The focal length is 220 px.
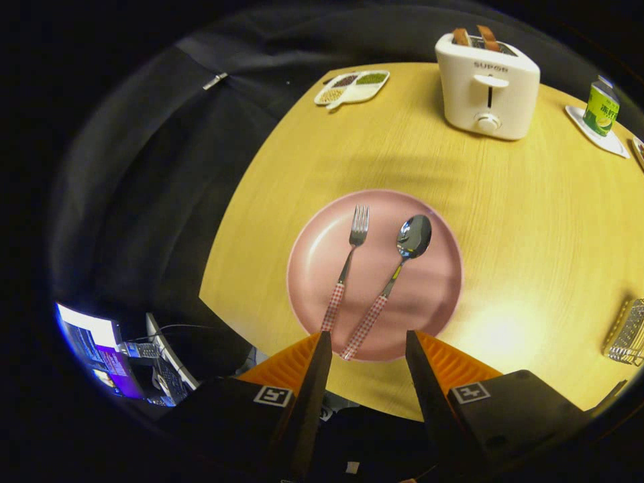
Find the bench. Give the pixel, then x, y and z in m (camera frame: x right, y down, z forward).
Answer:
(539,221), at (0.254, -0.033, 0.166)

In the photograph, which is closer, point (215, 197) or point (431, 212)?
point (431, 212)

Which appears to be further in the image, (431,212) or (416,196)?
(416,196)

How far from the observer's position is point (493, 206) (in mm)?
205

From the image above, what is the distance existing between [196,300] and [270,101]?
1.029 metres

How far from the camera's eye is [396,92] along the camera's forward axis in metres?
0.354

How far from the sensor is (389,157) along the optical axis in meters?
0.305

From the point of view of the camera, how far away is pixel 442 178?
9.85 inches

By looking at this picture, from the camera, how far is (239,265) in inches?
15.85

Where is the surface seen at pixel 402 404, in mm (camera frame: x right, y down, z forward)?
(86, 238, 189)

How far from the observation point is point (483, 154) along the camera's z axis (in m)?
0.226

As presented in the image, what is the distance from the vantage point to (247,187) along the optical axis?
1.535 ft

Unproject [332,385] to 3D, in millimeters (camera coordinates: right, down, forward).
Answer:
(2, 231, 248)

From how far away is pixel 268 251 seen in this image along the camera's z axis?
37.0cm

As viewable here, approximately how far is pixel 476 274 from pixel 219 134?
972 millimetres

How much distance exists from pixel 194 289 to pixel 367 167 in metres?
0.889

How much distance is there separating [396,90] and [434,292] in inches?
18.74

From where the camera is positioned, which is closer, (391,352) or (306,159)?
(391,352)
